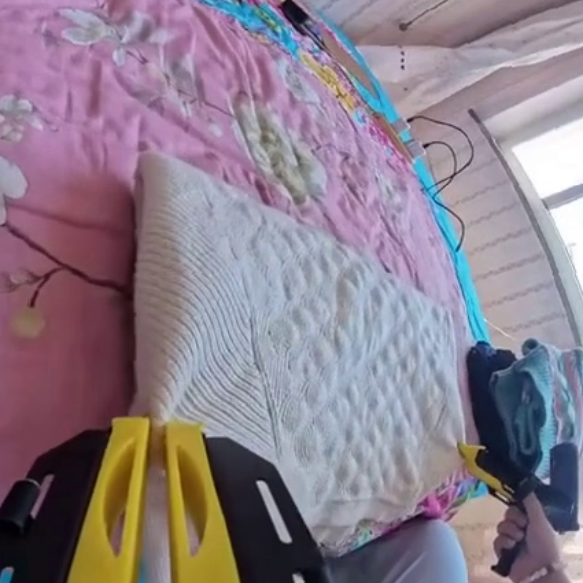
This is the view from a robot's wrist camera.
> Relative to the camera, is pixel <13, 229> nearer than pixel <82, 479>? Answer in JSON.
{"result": false}
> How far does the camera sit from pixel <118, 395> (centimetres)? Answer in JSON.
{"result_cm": 21.3}
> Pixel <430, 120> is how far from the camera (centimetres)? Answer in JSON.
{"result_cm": 227.5}
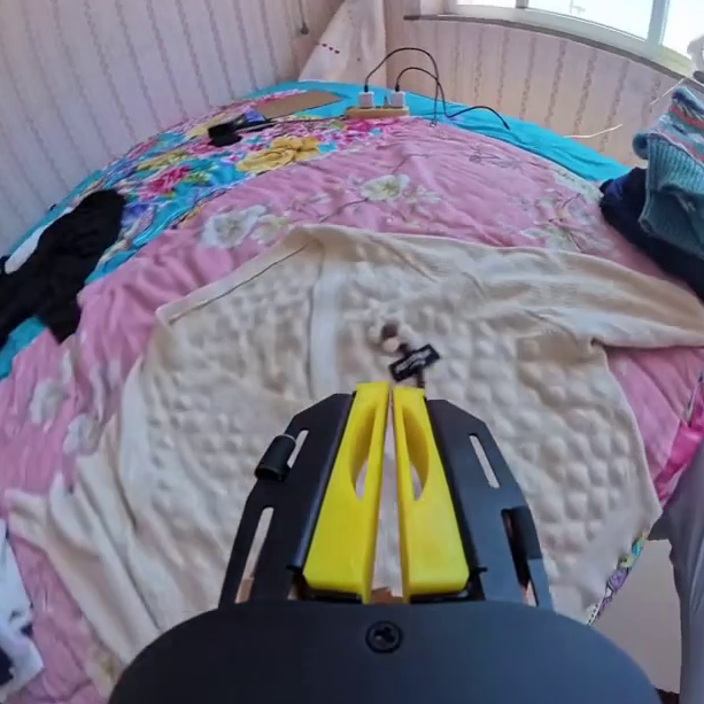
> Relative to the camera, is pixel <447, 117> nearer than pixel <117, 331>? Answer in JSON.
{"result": false}
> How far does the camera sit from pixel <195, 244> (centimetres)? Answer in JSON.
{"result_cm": 55.3}
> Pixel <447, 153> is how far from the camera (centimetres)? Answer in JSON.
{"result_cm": 67.6}
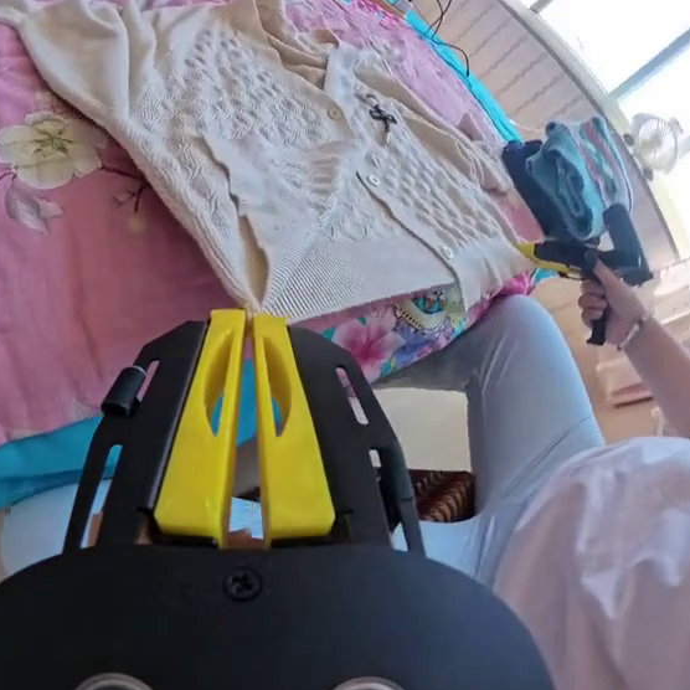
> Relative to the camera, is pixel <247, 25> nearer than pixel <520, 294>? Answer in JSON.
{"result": true}
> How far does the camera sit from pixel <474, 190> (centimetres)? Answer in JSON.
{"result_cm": 60.4}
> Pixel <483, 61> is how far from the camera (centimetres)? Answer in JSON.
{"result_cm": 151.2}
